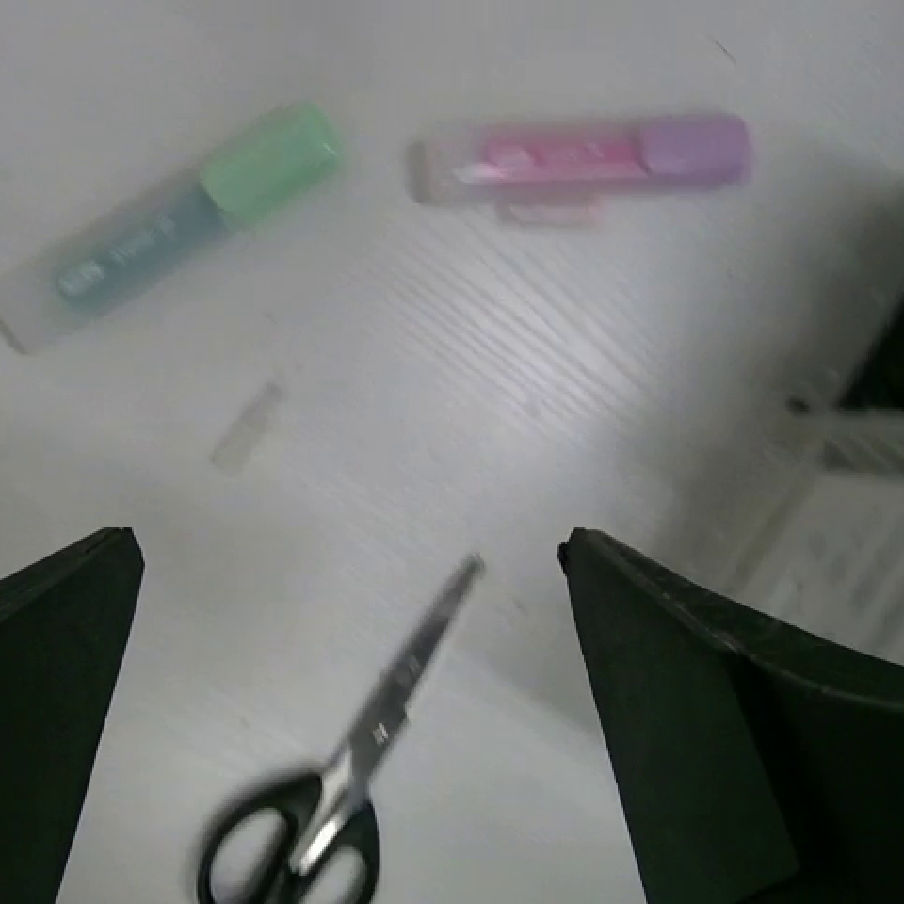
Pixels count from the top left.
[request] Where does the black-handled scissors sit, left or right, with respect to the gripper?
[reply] left
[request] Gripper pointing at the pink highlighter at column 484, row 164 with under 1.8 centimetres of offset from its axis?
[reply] no
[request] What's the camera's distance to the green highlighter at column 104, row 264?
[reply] approx. 22.2 centimetres
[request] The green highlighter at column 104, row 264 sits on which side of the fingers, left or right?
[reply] left
